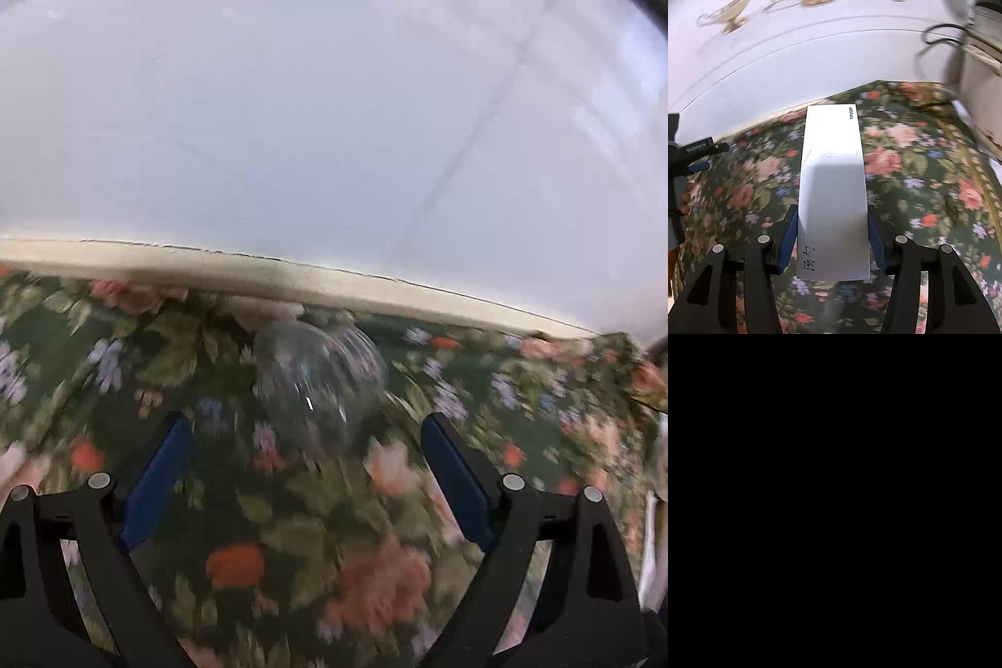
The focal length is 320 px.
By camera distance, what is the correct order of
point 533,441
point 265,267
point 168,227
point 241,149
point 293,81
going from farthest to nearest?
point 533,441 > point 265,267 > point 168,227 > point 241,149 > point 293,81

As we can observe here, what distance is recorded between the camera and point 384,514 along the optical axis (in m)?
0.147

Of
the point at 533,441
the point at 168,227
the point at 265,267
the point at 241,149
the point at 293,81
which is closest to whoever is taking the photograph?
the point at 293,81

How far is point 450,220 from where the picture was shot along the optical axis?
0.543 ft

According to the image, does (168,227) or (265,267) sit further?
(265,267)

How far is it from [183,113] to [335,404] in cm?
15.5

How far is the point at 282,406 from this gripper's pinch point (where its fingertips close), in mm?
23

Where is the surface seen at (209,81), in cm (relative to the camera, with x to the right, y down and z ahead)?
(-4.7, -10.1, 8.9)

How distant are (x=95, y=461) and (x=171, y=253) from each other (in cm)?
12.2

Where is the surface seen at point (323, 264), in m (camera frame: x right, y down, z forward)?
(-0.006, -0.042, 0.191)

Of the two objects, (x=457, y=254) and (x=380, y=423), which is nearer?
(x=380, y=423)

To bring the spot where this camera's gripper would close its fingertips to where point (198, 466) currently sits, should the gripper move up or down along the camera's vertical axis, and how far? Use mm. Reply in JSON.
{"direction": "down", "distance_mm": 29}

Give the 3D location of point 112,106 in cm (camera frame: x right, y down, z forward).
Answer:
(-9.3, -10.0, 8.5)

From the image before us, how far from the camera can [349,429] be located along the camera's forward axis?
6.28 inches

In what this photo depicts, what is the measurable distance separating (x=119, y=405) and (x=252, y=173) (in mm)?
130

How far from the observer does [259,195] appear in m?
0.144

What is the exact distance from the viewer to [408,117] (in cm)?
11.2

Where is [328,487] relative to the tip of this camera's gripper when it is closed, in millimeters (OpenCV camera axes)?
(11, 43, 15)

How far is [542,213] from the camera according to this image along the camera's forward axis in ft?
0.520

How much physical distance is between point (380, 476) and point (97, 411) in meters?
0.148

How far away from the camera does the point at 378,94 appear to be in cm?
10.3

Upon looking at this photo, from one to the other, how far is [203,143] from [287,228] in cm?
6.6

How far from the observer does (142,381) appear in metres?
0.130

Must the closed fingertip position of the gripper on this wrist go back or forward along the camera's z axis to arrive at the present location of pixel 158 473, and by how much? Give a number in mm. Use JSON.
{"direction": "back", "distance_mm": 53}

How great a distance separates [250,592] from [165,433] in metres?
0.093

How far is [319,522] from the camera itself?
5.31 inches

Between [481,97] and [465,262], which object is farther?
[465,262]
